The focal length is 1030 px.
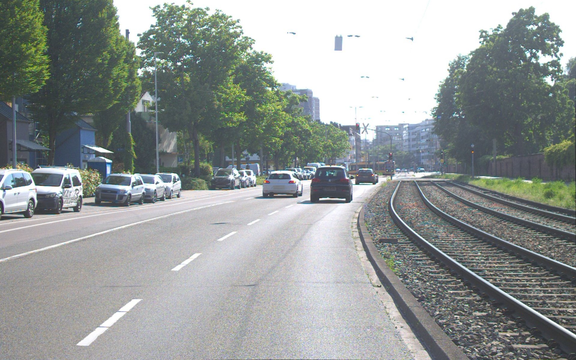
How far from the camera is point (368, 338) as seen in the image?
912 centimetres

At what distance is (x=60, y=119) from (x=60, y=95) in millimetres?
1927

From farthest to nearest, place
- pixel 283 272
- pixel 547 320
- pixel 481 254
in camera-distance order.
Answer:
pixel 481 254
pixel 283 272
pixel 547 320

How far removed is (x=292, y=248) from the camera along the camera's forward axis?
18881 millimetres

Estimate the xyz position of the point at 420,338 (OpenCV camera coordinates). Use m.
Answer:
(1.21, 1.45, 9.28)

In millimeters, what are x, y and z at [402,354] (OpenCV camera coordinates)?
(950, 1440, 8375)

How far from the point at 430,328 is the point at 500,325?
3.60 ft

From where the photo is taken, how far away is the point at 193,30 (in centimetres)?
7993

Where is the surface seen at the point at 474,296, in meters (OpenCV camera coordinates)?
(2.23, 1.41, 12.14)

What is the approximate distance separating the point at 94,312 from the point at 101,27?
45205 millimetres

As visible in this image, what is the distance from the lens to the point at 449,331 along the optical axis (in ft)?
30.9

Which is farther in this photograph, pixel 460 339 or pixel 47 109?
pixel 47 109

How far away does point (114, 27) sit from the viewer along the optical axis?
5497cm

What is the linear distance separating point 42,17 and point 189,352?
3894 cm

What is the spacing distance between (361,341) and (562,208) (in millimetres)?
26329

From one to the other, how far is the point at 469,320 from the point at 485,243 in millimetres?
11075

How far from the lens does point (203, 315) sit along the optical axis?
1048 cm

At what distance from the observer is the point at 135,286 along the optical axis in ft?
42.2

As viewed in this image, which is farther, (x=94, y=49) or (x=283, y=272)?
(x=94, y=49)

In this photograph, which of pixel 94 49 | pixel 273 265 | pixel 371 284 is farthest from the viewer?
pixel 94 49

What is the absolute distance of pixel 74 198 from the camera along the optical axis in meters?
41.0

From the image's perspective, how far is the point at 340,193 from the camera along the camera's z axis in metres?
44.9

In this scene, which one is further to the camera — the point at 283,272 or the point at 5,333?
the point at 283,272
